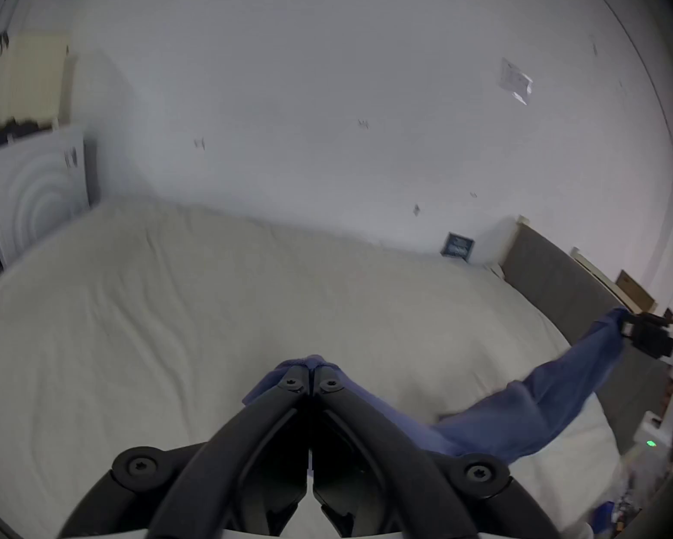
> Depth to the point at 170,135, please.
About 0.771 meters from the camera.
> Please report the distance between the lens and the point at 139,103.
It's 0.660 meters away.
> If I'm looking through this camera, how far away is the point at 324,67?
The point at 324,67 sits about 0.716 meters away.
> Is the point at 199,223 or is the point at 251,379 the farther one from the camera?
the point at 199,223
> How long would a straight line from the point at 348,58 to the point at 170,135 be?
roughly 0.794 meters
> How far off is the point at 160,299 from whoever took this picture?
The point at 160,299 sits about 0.450 meters away.
